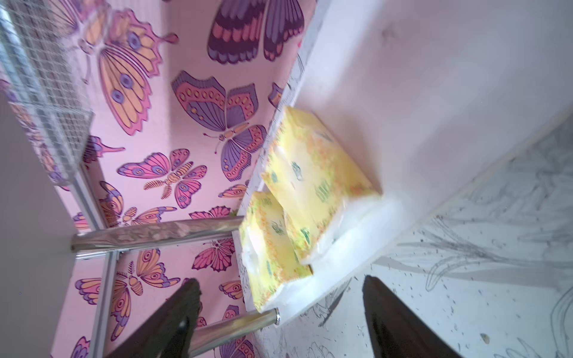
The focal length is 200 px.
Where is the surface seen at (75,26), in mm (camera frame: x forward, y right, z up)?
(295, -304, 205)

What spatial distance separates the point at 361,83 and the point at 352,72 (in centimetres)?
1.6

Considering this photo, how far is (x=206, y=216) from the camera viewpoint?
2.497 feet

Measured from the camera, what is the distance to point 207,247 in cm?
81.3

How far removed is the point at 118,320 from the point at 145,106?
597 millimetres

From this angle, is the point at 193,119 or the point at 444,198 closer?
the point at 444,198

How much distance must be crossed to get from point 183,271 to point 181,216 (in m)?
0.190

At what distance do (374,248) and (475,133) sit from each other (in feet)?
0.330

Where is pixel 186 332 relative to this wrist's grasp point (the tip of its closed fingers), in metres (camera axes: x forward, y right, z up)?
(-0.011, -0.041, -0.011)

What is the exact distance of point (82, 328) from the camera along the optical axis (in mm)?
555

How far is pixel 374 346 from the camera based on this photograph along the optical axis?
0.292ft

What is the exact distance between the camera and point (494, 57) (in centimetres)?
10.4

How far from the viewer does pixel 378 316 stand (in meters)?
0.084

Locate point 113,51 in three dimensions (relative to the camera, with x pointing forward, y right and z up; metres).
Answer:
(0.329, -0.275, 0.190)

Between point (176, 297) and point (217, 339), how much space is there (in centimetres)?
26.3

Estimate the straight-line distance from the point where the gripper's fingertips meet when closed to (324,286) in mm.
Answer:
149

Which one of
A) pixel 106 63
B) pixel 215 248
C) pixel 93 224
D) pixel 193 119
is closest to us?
pixel 106 63

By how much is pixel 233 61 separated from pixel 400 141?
0.358 m

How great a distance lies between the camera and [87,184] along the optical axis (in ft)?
1.498

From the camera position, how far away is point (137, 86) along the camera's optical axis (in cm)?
37.7

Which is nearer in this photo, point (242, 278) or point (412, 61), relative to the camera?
point (412, 61)

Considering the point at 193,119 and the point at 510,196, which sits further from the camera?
the point at 193,119

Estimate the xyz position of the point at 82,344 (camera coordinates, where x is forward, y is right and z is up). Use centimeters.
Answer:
(53.8, -53.2, -42.3)

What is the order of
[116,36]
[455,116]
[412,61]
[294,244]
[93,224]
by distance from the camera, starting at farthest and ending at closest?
[93,224]
[116,36]
[294,244]
[412,61]
[455,116]

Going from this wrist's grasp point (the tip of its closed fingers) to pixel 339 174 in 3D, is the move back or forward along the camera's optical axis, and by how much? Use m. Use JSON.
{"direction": "forward", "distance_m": 0.061}

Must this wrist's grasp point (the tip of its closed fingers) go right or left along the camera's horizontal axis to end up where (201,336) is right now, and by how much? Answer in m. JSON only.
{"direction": "left", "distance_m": 0.110}

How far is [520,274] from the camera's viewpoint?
139 mm
